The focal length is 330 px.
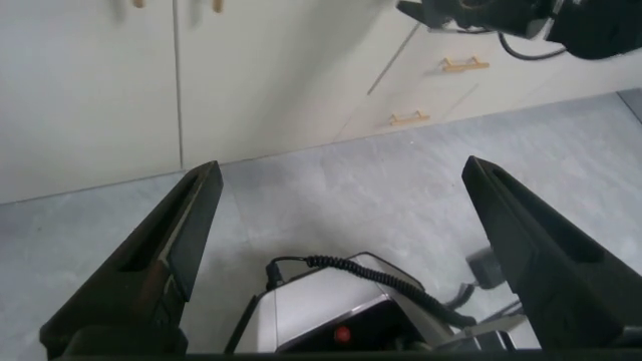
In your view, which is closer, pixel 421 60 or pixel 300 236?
pixel 421 60

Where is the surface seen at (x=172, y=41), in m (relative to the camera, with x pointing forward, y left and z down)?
(0.387, 0.174, -0.166)

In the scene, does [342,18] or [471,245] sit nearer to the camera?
[342,18]

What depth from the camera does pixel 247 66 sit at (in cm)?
47.7

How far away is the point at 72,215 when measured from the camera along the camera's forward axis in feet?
2.267

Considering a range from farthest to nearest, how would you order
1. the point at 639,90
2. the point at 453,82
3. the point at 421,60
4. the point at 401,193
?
the point at 639,90 > the point at 401,193 > the point at 453,82 > the point at 421,60

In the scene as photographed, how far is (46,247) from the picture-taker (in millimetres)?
661

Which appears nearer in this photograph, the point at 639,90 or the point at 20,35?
the point at 20,35

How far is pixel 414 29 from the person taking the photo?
21.69 inches

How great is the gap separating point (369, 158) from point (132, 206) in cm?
66.2

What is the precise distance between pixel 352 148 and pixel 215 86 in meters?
0.596

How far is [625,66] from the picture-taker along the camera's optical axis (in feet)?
4.186

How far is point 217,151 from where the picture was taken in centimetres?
68.5

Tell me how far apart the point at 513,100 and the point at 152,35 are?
118.0cm

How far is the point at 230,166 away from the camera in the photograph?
852 millimetres

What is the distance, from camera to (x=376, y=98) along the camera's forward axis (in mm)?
733

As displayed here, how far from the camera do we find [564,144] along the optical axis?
143.4 centimetres

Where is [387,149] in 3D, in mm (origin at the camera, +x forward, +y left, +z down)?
(1071, -223, -105)

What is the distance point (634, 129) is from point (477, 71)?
5.079 ft

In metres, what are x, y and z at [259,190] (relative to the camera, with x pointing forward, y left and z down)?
(0.868, 0.158, 0.021)

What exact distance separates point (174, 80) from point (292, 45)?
0.562 feet

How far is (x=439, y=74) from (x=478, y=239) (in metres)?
0.585

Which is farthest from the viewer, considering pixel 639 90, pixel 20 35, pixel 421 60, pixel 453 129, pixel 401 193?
pixel 639 90
